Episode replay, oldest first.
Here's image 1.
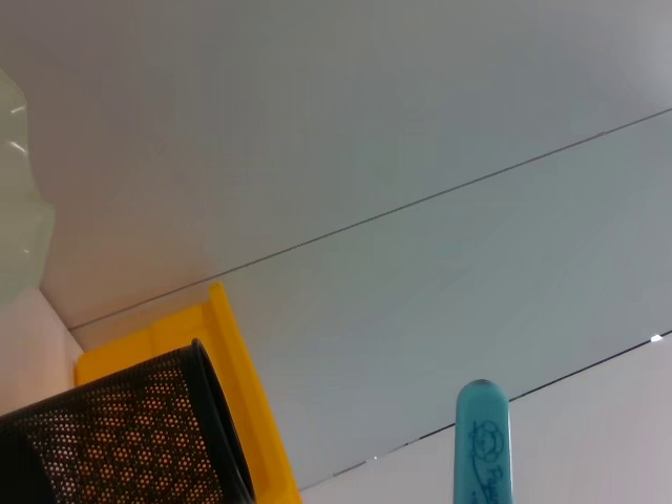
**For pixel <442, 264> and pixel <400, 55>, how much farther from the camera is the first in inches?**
6.7

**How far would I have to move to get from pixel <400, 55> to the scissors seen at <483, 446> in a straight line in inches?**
12.5

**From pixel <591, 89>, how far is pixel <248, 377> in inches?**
14.5

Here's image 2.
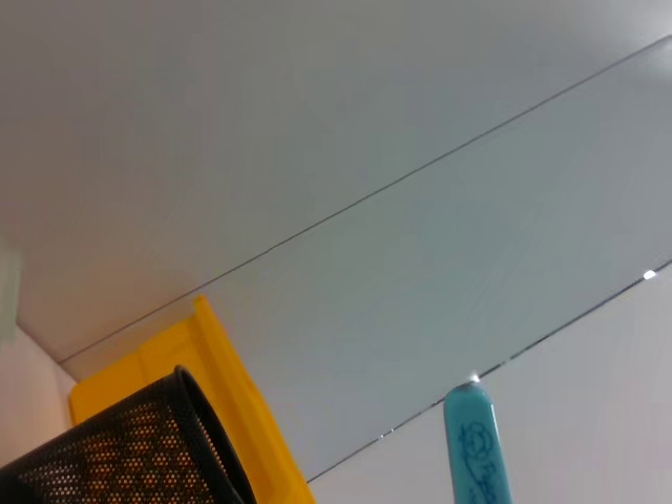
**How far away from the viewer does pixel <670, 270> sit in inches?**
35.2

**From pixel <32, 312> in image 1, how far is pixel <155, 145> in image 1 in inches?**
5.5

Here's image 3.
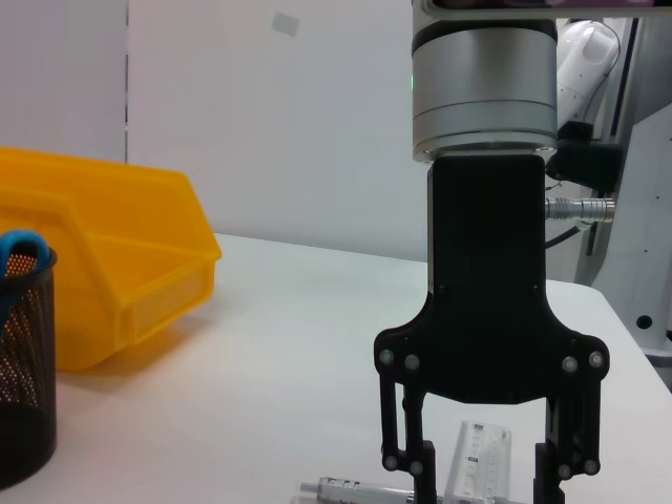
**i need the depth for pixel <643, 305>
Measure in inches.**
73.2

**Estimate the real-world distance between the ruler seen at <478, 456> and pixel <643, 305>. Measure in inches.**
67.3

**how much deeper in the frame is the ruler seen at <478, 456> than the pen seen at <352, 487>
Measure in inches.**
1.9

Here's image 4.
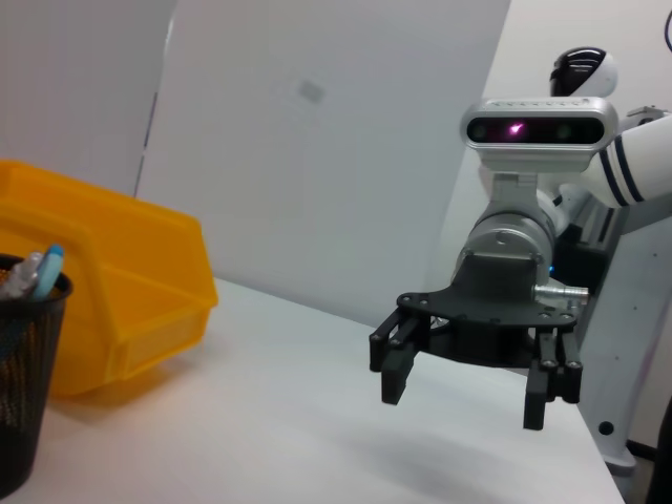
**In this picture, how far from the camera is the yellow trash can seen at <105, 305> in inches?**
15.4

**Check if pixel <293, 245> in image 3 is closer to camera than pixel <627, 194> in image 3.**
yes

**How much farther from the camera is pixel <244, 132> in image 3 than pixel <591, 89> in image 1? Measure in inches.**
10.4

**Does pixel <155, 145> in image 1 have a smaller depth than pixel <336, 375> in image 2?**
yes

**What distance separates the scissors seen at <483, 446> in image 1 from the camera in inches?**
8.2

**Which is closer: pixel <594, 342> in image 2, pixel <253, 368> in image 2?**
pixel <253, 368> in image 2

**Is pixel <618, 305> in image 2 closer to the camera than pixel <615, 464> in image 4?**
yes

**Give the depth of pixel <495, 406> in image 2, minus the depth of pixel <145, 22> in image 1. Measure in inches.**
18.0

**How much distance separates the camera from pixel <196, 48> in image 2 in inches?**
15.6

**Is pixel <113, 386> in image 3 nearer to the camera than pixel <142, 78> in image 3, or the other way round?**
pixel <113, 386> in image 3

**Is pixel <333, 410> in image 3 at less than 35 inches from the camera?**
yes

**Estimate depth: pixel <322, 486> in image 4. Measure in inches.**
16.1

